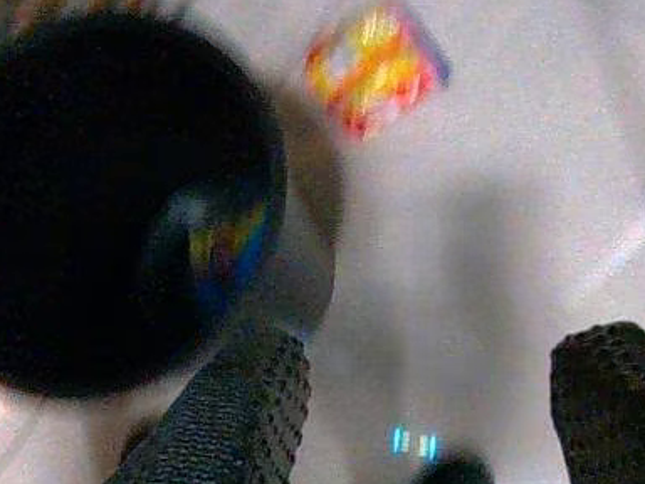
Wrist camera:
### Depth estimate for the point at column 482, row 147, please.
64.8 cm

### depth from camera for the point at column 414, row 131
66.5 cm

### Can you tell how far the point at column 592, row 281 is from the camera?
60.1 cm

### More than 4 cm between the camera and the point at column 279, row 363? Write 1 for yes and 0 for no.
1

### Please estimate how far the point at column 414, row 131 lies from the point at column 482, row 147.
6.8 cm

### The point at column 592, row 281 to the point at column 279, row 363, how far?
57.2 cm

### Checking: how far is the point at column 565, row 278 from my camera right now?
60.7 cm

